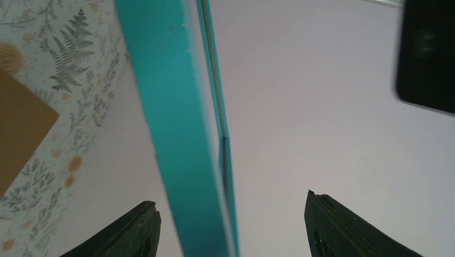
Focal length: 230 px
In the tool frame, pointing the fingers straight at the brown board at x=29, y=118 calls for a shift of 33.4cm to the left and 6.9cm down.
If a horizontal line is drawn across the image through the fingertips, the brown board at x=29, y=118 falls above it.
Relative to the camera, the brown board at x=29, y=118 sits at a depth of 37.1cm.
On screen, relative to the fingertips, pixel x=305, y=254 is lower.
